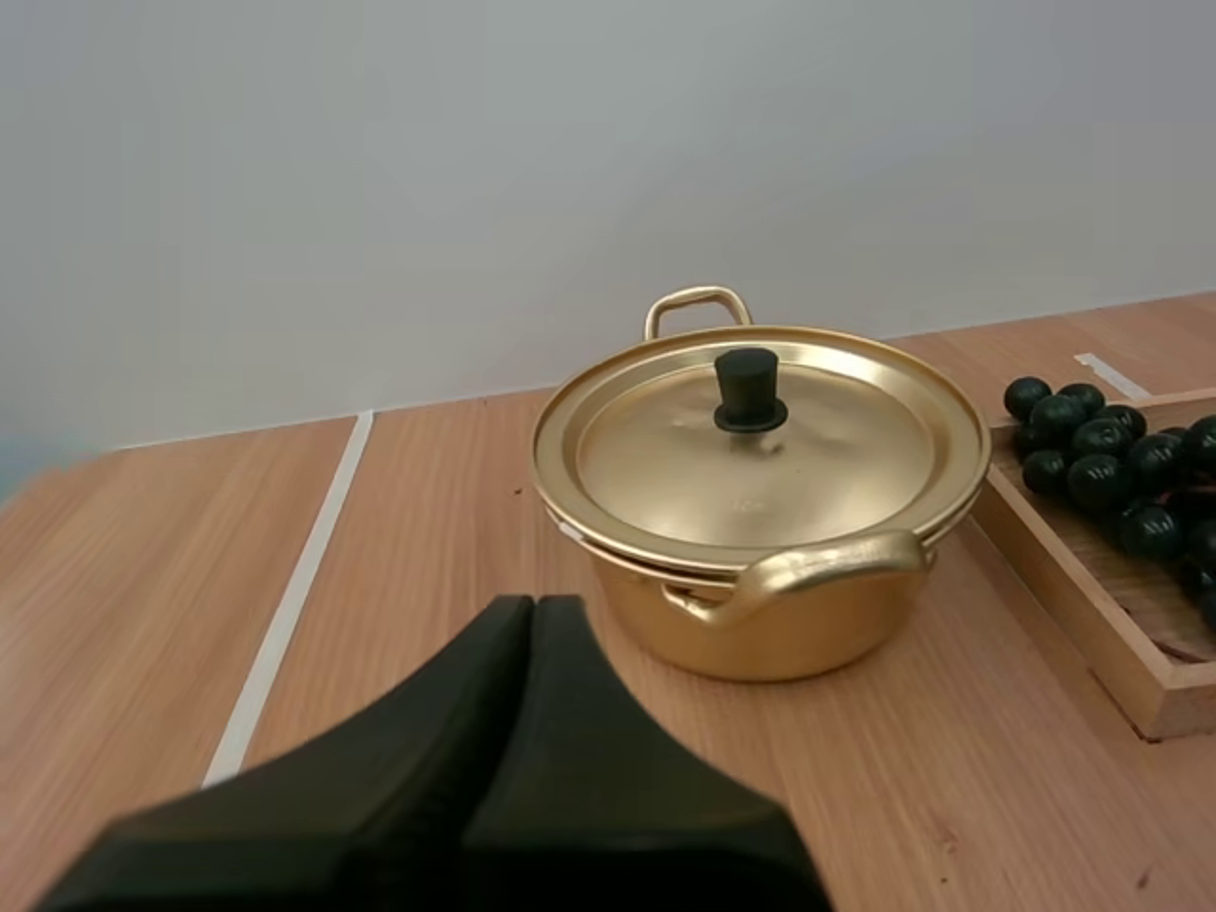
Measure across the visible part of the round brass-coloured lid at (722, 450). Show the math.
Actual size ~ 16.6 cm
Endpoints: (538, 486), (969, 404)
Apparent size = sqrt((969 - 538)**2 + (486 - 404)**2) = 439 px
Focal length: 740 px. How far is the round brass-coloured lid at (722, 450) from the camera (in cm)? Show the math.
Distance from the camera = focal length * actual size / apparent size = 740 * 16.6 / 439 = 28.0 cm
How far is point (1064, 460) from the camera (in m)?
0.304
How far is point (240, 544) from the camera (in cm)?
38.9
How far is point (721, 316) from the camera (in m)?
0.480
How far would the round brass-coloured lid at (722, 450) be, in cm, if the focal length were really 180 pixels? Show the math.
Distance from the camera = focal length * actual size / apparent size = 180 * 16.6 / 439 = 6.8 cm
